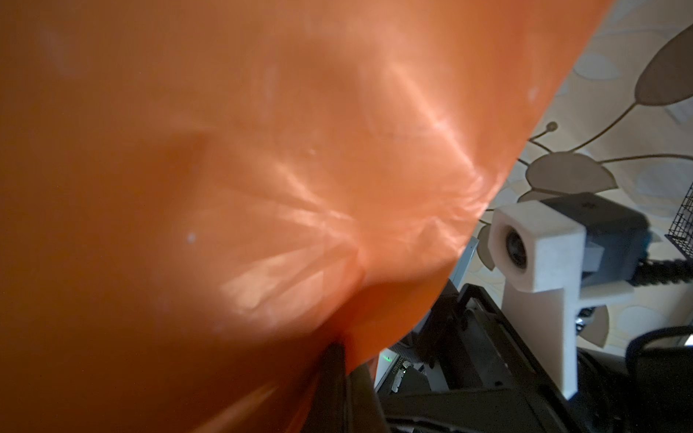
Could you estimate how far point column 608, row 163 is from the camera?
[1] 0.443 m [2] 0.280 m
1
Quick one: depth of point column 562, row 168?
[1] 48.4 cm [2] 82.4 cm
1
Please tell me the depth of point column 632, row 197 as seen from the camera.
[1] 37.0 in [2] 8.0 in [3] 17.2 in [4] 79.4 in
3
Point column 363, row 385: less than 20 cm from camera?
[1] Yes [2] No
1
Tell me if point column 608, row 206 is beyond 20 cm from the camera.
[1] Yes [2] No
2
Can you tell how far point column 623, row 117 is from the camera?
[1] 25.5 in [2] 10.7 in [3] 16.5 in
3
